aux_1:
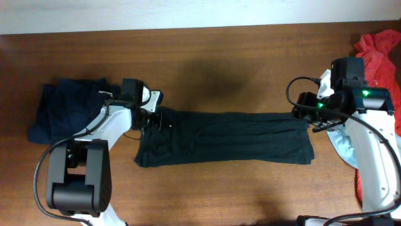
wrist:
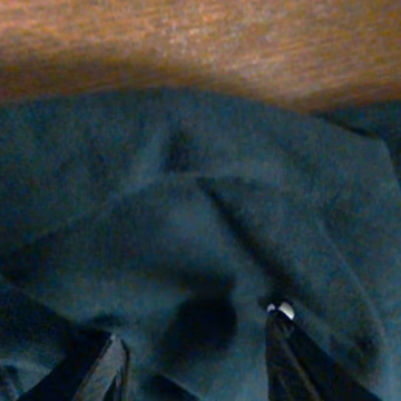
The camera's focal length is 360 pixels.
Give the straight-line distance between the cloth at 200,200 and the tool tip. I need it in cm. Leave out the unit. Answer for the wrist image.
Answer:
3.4
